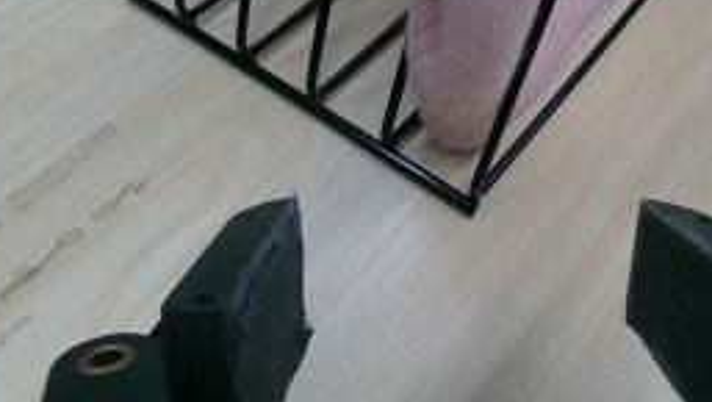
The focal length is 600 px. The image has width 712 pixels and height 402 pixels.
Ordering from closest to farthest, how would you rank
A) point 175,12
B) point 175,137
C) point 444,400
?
point 444,400 → point 175,137 → point 175,12

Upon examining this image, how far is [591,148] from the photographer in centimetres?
18.5

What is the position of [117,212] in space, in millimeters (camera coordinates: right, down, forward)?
(-73, 3, 194)

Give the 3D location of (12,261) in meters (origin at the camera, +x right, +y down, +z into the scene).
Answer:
(-0.101, 0.018, 0.189)

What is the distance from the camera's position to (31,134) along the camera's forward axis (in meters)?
0.214

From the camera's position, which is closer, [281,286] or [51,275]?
[281,286]

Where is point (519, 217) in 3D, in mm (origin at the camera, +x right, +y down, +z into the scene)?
(49, 5, 176)

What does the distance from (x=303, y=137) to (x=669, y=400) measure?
0.132 metres

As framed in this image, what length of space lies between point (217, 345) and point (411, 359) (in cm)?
9.6

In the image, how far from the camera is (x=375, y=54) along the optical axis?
0.702 ft

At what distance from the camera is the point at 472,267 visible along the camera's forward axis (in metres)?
0.170

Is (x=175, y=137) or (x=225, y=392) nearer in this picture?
(x=225, y=392)

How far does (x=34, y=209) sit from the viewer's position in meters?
0.198

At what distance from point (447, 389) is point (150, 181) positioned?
0.371 ft

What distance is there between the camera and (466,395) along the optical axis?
0.152m

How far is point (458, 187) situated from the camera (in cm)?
18.3

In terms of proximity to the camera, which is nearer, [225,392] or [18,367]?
[225,392]

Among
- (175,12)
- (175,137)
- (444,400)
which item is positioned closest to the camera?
(444,400)

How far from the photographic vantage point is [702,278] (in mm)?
78

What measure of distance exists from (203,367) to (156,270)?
116mm

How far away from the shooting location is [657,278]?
0.090 m

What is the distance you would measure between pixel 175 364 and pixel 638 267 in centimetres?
7.3

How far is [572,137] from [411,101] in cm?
5.4
